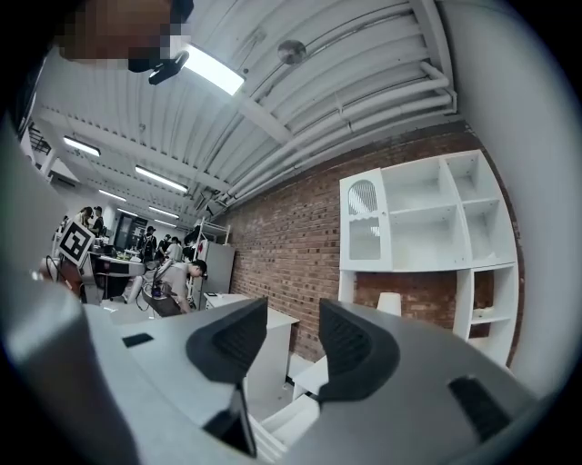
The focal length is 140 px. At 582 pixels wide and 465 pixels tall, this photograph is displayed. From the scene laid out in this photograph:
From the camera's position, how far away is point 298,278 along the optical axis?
1.40 m

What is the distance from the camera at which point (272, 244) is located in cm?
185.7

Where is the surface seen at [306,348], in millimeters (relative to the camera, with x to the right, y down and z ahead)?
(130, 1110, 1102)

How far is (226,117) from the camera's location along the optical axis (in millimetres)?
1419

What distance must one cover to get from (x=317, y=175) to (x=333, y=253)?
0.99 metres

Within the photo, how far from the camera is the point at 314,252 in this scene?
4.479 feet

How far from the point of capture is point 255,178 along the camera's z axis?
7.281 ft

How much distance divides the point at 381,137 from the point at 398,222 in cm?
102.5

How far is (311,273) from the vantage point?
1.32m

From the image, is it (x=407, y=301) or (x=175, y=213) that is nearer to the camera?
(x=407, y=301)

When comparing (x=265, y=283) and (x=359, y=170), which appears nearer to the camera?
(x=359, y=170)

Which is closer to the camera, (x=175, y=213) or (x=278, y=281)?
(x=278, y=281)

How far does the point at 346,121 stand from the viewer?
1.09 metres

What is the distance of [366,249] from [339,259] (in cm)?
45.0

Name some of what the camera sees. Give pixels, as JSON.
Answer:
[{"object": "drawer", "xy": [286, 422]}]

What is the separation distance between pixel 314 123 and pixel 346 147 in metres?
0.52

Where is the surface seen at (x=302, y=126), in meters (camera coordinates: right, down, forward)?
(0.114, -1.365, 1.505)

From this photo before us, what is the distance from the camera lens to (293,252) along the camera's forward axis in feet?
5.11
